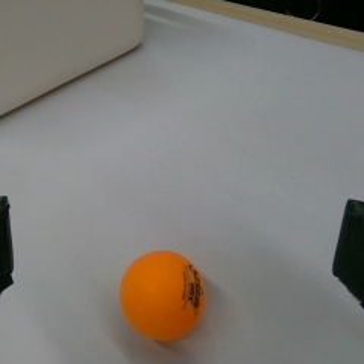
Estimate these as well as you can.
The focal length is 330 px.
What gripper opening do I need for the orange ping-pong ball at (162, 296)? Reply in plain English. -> In reality, the orange ping-pong ball at (162, 296) is 0.038 meters wide.
